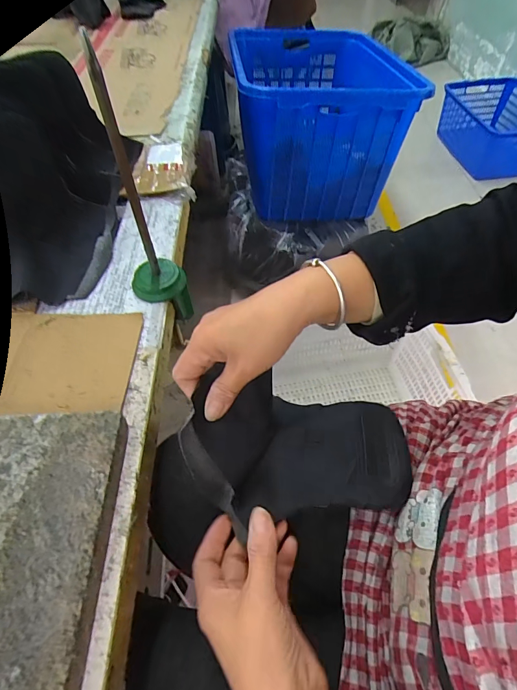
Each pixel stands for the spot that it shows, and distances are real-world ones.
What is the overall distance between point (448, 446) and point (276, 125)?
0.939 m

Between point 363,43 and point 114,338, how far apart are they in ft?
5.095

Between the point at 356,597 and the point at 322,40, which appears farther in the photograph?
the point at 322,40

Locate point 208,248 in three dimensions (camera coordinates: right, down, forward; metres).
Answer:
(-0.228, -0.439, 1.673)

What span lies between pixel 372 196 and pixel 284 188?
0.292m

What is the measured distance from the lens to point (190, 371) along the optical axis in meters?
0.313

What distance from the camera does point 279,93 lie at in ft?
2.927

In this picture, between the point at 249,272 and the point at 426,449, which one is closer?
the point at 426,449

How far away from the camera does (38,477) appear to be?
0.941ft

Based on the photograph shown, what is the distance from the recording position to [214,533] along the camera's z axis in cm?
33.6

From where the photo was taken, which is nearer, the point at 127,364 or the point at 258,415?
the point at 258,415

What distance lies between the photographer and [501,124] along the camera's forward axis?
206.0 centimetres

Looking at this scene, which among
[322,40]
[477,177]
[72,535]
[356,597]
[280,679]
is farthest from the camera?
[477,177]

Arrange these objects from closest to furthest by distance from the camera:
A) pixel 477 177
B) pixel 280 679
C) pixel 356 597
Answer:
pixel 280 679
pixel 356 597
pixel 477 177

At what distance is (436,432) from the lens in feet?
1.283

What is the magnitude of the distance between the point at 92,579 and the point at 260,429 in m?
0.166

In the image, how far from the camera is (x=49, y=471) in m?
0.289

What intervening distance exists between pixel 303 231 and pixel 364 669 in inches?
44.56

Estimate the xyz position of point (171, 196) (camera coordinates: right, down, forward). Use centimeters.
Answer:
(-13.0, -22.2, 55.0)

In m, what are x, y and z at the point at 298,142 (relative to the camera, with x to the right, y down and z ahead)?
(0.112, -0.566, 1.034)

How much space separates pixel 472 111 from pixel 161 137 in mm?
2154

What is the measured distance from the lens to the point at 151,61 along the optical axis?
2.904ft

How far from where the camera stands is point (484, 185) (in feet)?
6.224
